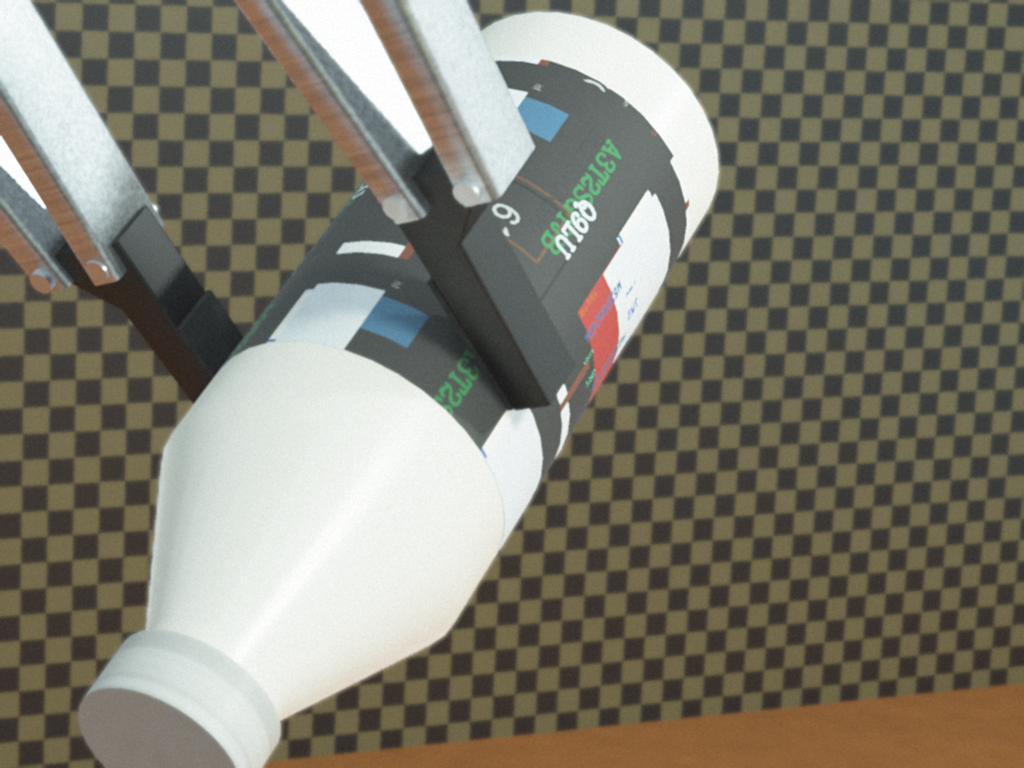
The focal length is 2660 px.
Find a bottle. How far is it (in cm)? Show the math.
Position in the image: (394, 419)
Endpoints: (251, 329), (528, 502)
Size in pixels = sqrt((528 - 251)^2 + (502 - 329)^2) = 327 px
True size: about 5.7 cm
Distance from the camera = focal length * true size / size in pixels = 2660 * 5.7 / 327 = 46.4 cm
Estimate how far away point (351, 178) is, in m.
3.35
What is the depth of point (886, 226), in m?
3.71
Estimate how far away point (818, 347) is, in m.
3.70
